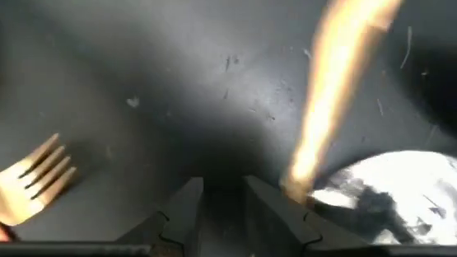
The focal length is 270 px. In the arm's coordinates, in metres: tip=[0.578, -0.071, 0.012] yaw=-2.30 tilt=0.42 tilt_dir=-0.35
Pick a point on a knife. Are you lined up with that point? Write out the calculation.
Knife: pixel (332, 92)
Going straight down, the gripper lands at: (225, 186)
Offset right in the image ≈ 0.043 m
Offset up in the image ≈ 0.039 m
Image right, in the arm's axes = (cos(yaw), sin(yaw)) = (cos(-2.30), sin(-2.30)) = (-0.666, -0.746)
Image up, in the arm's axes = (-sin(yaw), cos(yaw)) = (0.746, -0.666)
Move = offset right × image right + offset up × image up = 0.043 × (-0.666, -0.746) + 0.039 × (0.746, -0.666) = (0.000, -0.058) m
Goal = tip + move = (0.578, -0.071) + (0.000, -0.058) = (0.578, -0.129) m
Length of the move = √(0.000² + (-0.058)²) = 0.058 m
Lined up (within 0.02 m)? 0.058 ≥ 0.02, so no
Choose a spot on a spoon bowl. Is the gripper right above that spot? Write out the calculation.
Spoon bowl: pixel (394, 187)
Going straight down, the gripper lands at: (225, 186)
Offset right in the image ≈ 0.065 m
Offset up in the image ≈ 0.001 m
Image right, in the arm's axes = (cos(yaw), sin(yaw)) = (cos(-2.30), sin(-2.30)) = (-0.666, -0.746)
Image up, in the arm's axes = (-sin(yaw), cos(yaw)) = (0.746, -0.666)
Move = offset right × image right + offset up × image up = 0.065 × (-0.666, -0.746) + 0.001 × (0.746, -0.666) = (-0.043, -0.049) m
Goal = tip + move = (0.578, -0.071) + (-0.043, -0.049) = (0.535, -0.120) m
Length of the move = √((-0.043)² + (-0.049)²) = 0.065 m
Lined up (within 0.02 m)? 0.065 ≥ 0.02, so no
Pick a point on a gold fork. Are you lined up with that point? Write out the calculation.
Gold fork: pixel (25, 191)
Going straight down, the gripper lands at: (225, 186)
Offset right in the image ≈ -0.092 m
Offset up in the image ≈ -0.003 m
Image right, in the arm's axes = (cos(yaw), sin(yaw)) = (cos(-2.30), sin(-2.30)) = (-0.666, -0.746)
Image up, in the arm's axes = (-sin(yaw), cos(yaw)) = (0.746, -0.666)
Move = offset right × image right + offset up × image up = -0.092 × (-0.666, -0.746) + (-0.003) × (0.746, -0.666) = (0.059, 0.071) m
Goal = tip + move = (0.578, -0.071) + (0.059, 0.071) = (0.637, 0.000) m
Length of the move = √(0.059² + 0.071²) = 0.092 m
Lined up (within 0.02 m)? 0.092 ≥ 0.02, so no
